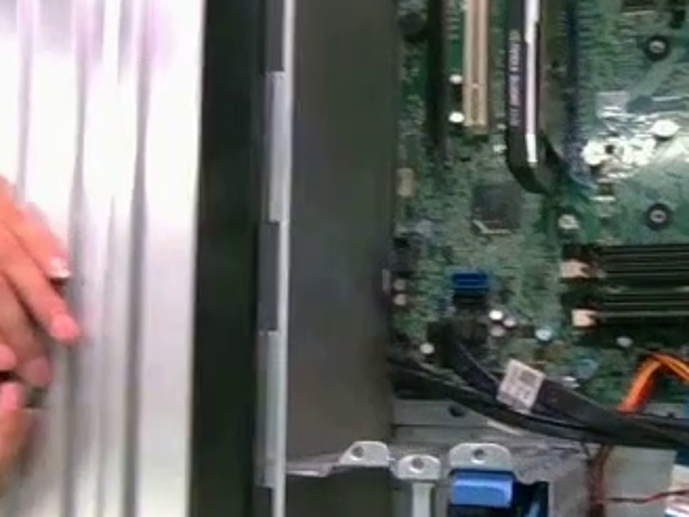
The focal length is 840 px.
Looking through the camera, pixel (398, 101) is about 40.4 centimeters away.
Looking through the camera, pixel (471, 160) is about 38.8 centimeters away.
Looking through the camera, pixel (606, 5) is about 37.6 centimeters away.
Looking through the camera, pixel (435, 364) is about 35.9 centimeters away.
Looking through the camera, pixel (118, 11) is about 50.9 centimeters away.
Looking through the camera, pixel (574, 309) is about 34.1 centimeters away.
